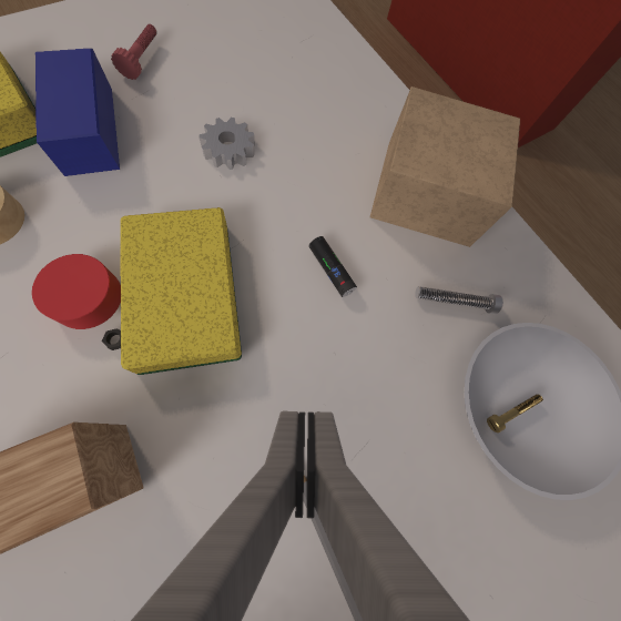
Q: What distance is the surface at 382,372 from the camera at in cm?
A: 26.2
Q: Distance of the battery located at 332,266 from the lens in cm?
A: 27.1
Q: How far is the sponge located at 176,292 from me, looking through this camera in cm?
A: 23.9
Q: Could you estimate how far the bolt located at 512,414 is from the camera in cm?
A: 24.6
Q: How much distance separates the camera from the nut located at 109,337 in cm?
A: 24.8
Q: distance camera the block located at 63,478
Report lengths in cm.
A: 16.4
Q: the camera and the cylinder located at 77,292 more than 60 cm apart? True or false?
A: false
